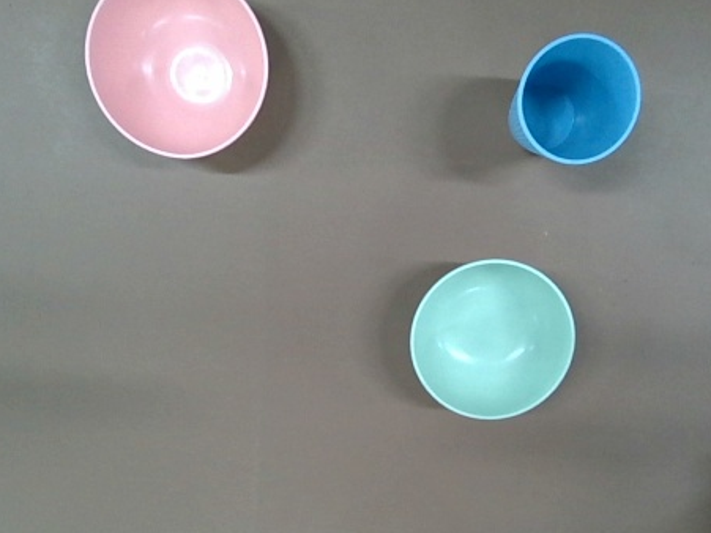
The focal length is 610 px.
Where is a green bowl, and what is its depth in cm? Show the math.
Position in the image: (491, 342)
Edges: (410, 339), (574, 339)
Span in the image = 574 − 410 = 164 px
Physical span ≈ 13.5 cm
Depth = focal length × physical span ÷ span in the image = 610 × 13.5 ÷ 164 = 50.2 cm
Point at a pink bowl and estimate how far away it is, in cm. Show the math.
Position in the image: (175, 43)
Edges: (85, 59), (267, 59)
Span in the image = 267 − 85 = 182 px
Physical span ≈ 13.3 cm
Depth = focal length × physical span ÷ span in the image = 610 × 13.3 ÷ 182 = 44.6 cm
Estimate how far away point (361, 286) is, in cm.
54.3
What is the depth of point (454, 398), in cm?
52.3
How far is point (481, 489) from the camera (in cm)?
58.9
